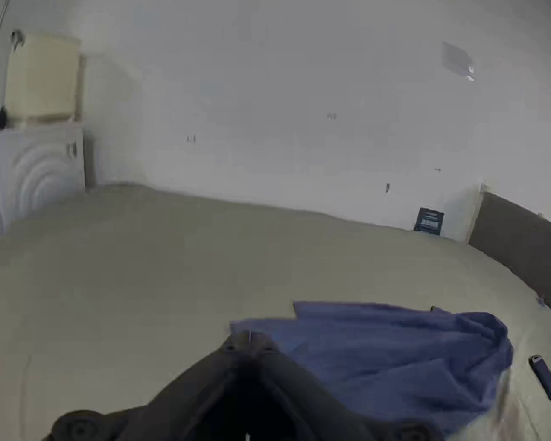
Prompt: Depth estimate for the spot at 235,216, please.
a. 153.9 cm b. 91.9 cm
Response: b

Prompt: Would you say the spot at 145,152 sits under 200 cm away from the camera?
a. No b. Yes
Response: b

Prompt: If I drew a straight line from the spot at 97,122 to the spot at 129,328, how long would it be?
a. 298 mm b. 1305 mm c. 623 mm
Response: b

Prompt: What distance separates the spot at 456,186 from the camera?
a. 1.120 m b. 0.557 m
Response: a

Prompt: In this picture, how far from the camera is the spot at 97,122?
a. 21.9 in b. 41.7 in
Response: b

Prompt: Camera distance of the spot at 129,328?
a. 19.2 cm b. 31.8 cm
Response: b

